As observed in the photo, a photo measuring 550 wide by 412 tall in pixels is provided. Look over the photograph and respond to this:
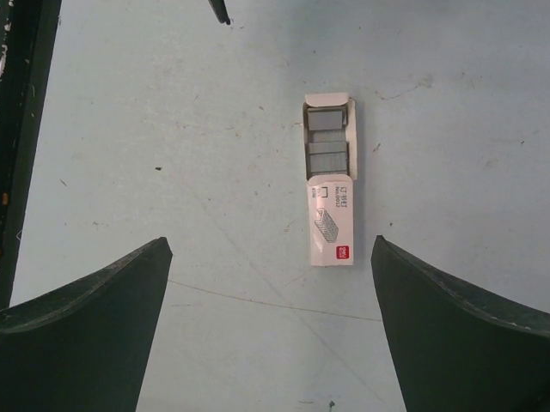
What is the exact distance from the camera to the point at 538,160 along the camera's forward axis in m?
0.250

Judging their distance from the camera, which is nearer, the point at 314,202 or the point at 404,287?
the point at 404,287

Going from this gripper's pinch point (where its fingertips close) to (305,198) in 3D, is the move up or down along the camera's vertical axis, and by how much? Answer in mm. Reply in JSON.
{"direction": "up", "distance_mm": 22}

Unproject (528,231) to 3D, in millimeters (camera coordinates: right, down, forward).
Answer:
(173, 17, 252)

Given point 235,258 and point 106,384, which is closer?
point 106,384

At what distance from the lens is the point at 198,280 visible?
0.267m

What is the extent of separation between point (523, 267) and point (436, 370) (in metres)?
0.206

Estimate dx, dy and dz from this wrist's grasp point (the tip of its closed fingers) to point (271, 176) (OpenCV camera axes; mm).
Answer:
(0, -38, 111)

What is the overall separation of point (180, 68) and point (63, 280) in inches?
7.01

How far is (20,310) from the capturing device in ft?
0.265

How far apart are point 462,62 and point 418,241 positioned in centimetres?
12.6

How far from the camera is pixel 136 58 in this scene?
263mm

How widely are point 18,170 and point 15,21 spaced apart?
4.29 inches

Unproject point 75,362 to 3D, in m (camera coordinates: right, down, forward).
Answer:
(-0.043, 0.034, 0.079)

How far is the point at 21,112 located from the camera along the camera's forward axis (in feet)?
0.898

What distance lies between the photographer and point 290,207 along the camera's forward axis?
10.27 inches

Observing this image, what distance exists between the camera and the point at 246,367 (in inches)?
10.50

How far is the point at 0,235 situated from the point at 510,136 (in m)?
0.377

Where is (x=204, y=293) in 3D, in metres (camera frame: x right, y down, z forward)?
(-0.050, 0.063, 0.267)

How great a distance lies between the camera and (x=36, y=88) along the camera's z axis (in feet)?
0.888

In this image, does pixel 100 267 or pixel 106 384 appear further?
pixel 100 267

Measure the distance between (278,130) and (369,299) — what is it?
0.135m

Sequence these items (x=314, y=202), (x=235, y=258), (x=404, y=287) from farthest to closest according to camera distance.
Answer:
(x=235, y=258) > (x=314, y=202) > (x=404, y=287)

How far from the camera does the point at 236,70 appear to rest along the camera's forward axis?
26.0 centimetres

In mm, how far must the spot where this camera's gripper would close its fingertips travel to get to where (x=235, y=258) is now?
120

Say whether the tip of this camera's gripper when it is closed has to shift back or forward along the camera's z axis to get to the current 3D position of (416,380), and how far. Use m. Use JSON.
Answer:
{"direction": "back", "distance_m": 0.044}

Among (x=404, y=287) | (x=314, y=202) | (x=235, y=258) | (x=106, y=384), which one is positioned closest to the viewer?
(x=106, y=384)
